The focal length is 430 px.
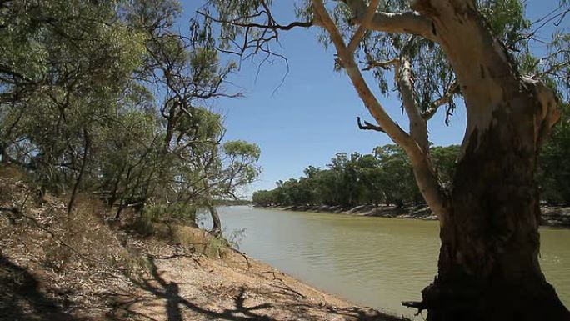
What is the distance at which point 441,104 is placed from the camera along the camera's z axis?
5102 millimetres

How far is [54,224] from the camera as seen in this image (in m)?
4.43

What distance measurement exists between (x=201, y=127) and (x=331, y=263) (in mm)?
4998

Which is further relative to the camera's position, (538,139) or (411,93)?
(411,93)

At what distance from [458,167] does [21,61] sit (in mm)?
4136

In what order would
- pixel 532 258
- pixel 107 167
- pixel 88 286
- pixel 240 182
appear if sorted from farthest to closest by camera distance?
1. pixel 240 182
2. pixel 107 167
3. pixel 88 286
4. pixel 532 258

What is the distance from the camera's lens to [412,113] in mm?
3748

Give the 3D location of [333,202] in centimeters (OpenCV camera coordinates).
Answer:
(587, 501, 5191)

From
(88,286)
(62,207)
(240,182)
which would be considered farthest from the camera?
(240,182)

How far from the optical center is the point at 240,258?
7.74m

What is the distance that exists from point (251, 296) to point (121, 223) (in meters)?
3.15

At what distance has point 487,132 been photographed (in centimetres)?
288

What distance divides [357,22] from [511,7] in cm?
240

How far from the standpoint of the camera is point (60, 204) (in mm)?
5383

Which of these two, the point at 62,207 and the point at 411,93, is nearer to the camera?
the point at 411,93

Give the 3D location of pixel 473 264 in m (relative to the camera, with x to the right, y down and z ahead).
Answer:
(1.21, 0.67, 2.77)

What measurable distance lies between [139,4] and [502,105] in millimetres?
6120

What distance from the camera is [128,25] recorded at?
19.4 feet

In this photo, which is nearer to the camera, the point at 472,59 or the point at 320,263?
the point at 472,59

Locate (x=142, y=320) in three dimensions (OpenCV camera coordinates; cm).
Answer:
(-96, 107, 289)

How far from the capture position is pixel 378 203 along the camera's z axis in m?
44.4

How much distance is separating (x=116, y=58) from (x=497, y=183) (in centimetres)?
364

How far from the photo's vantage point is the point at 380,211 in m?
39.1
